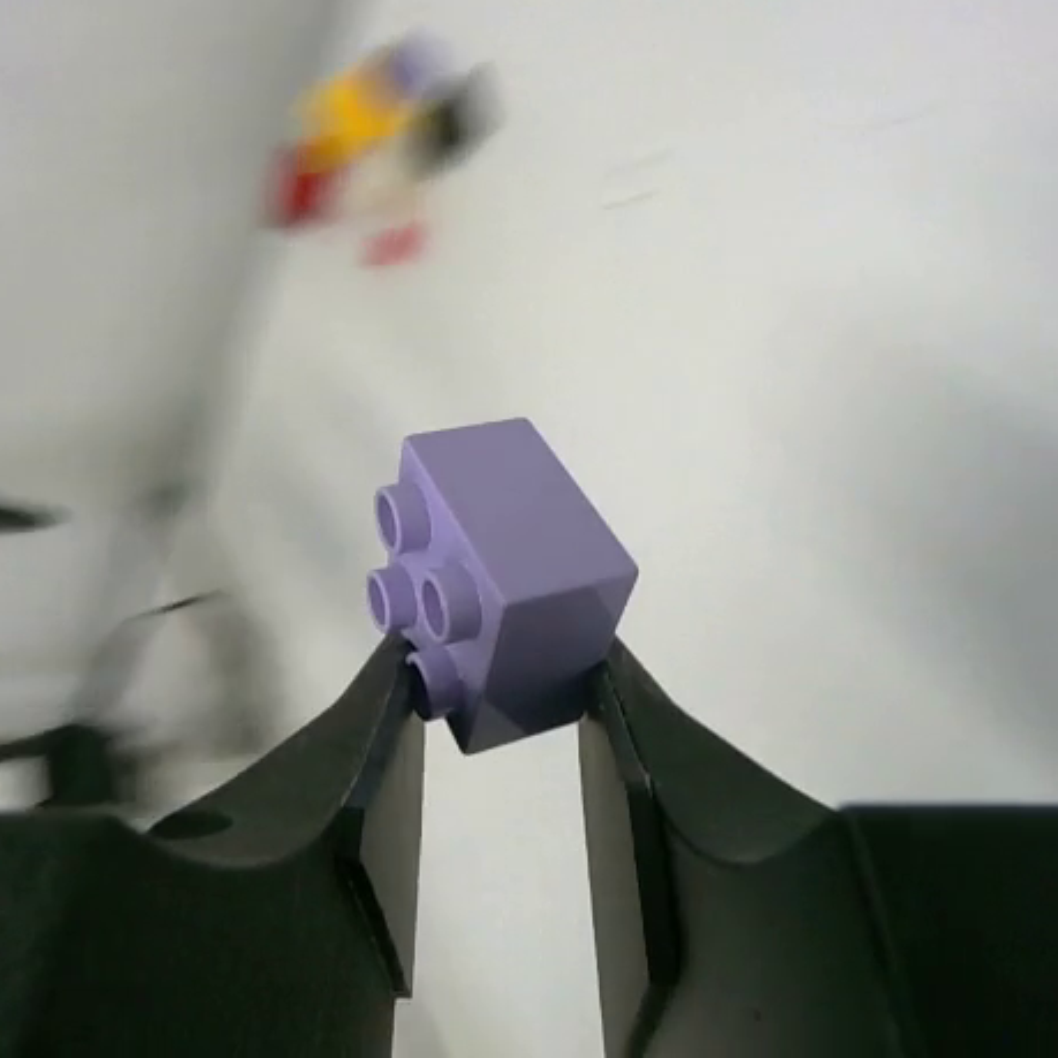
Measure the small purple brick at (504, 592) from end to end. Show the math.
Actual size ~ 4.6 cm
Edges: (425, 434), (569, 721)
Size in pixels = sqrt((569 - 425)**2 + (721 - 434)**2) = 321 px
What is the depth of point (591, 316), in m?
0.436
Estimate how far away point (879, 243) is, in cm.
33.8
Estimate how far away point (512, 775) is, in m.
0.457
